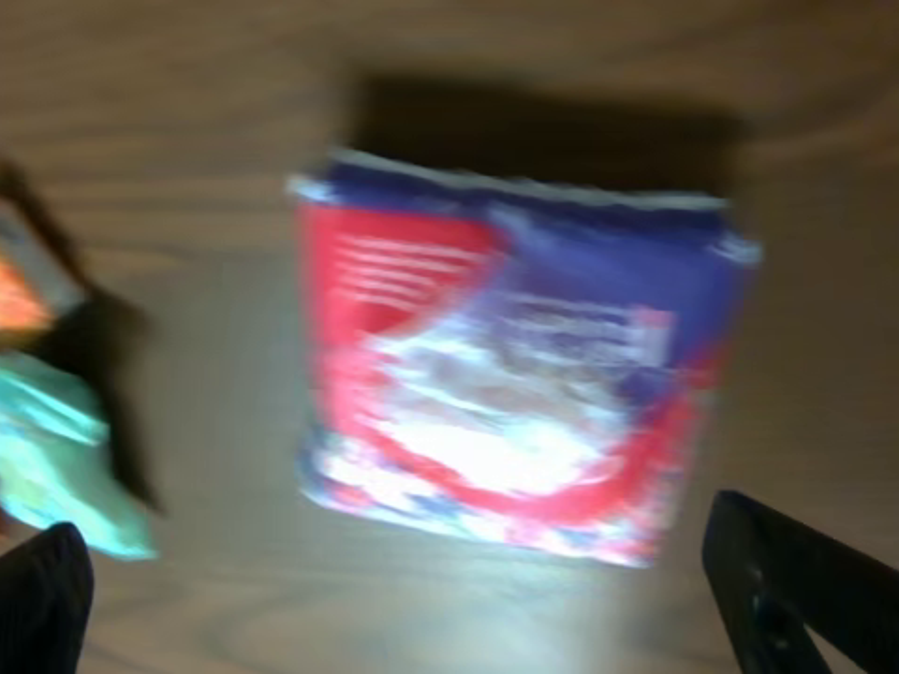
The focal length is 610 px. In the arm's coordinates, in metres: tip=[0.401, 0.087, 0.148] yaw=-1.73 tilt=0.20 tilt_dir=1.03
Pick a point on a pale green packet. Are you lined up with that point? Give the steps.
Pale green packet: at (32, 427)
Spot straight below the gripper: (439, 337)
Offset right in the image ~ -0.162 m
Offset up in the image ~ -0.054 m
Image right, in the arm's axes = (cos(yaw), sin(yaw)) = (cos(-1.73), sin(-1.73)) = (-0.159, -0.987)
Image up, in the arm's axes = (-sin(yaw), cos(yaw)) = (0.987, -0.159)
Move = offset right * image right + offset up * image up = -0.162 * (-0.159, -0.987) + (-0.054) * (0.987, -0.159) = (-0.028, 0.168) m
Target = tip + move = (0.401, 0.087) + (-0.028, 0.168) = (0.373, 0.255) m
Length of the move = sqrt((-0.028)**2 + 0.168**2) = 0.170 m
Lined up (within 0.02 m)? 0.170 >= 0.02, so no
